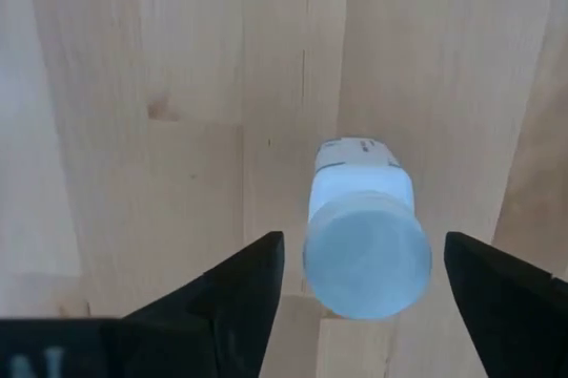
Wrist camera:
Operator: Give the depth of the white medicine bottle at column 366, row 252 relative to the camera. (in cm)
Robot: 10.1 centimetres.
